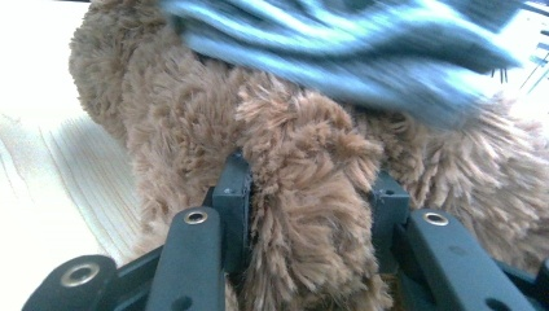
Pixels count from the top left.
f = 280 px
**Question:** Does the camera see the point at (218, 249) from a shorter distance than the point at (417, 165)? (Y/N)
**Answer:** Y

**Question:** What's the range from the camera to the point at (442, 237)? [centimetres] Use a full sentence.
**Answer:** The range from the camera to the point at (442, 237) is 6.2 cm.

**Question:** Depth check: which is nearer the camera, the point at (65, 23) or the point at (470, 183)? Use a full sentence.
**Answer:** In this photo, of the point at (65, 23) and the point at (470, 183), the one closer to the camera is the point at (470, 183).

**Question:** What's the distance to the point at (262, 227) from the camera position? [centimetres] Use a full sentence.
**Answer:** The distance between the lens and the point at (262, 227) is 7.6 cm.

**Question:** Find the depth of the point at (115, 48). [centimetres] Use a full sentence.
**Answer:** Measured from the camera, the point at (115, 48) is 14.7 cm away.

